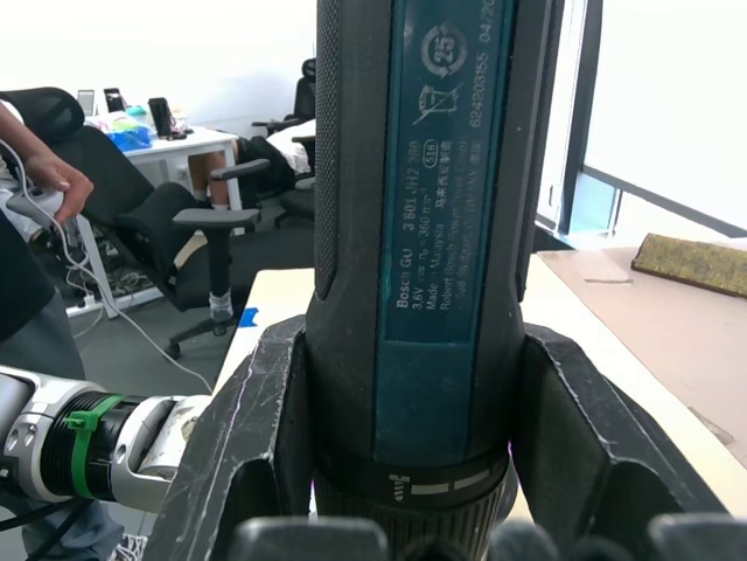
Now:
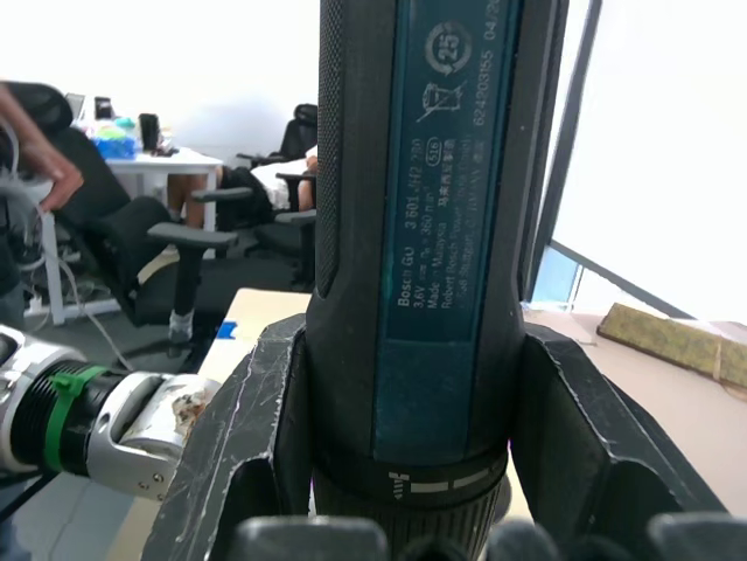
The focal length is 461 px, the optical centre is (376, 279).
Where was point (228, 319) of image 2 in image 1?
[249, 306]
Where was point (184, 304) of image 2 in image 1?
[220, 286]
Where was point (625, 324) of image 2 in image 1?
[662, 256]
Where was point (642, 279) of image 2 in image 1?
[684, 198]
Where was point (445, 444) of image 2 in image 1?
on the gripper
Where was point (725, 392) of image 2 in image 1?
out of view
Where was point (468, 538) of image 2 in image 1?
on the gripper
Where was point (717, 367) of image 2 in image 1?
out of view
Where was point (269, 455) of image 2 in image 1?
on the gripper
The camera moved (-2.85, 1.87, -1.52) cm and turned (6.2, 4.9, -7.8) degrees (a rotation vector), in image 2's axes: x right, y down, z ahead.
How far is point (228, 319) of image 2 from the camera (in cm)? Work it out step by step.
Match in image 1: (249, 306)
Lens distortion: small
With the camera's turn undone = (249, 306) rotated by (-6.2, -4.9, 7.8) degrees = (198, 337)
Shift in x = 198 - 228 = -30 px
Pixels from centre = 198 - 376 = -178 px
Depth = (focal length * move right - pixels from centre * move ahead) / shift = (461 * (-2.85) - (-178) * (-1.52)) / (-30) = (-1313.85 - 270.56) / (-30) = -1584.41 / (-30) = 52.8 cm
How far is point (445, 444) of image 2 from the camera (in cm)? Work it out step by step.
Match in image 1: it moves with the camera, so can't triangulate
Estimated depth ≈ 7.3 cm
